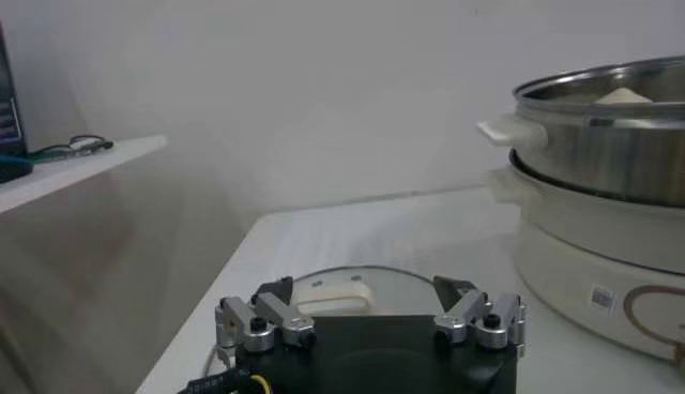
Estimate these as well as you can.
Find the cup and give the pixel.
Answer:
Can't see any cup
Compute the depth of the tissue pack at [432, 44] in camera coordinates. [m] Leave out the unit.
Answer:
Not in the image
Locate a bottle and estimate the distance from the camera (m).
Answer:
Can't see any bottle
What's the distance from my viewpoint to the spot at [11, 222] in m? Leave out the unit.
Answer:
0.818
